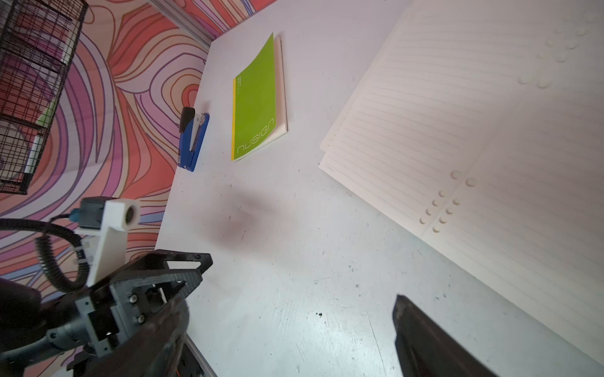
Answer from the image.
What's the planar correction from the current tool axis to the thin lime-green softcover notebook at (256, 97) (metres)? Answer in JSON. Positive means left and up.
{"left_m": 0.081, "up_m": 0.050}
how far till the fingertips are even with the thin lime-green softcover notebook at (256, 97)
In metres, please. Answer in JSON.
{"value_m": 0.409}
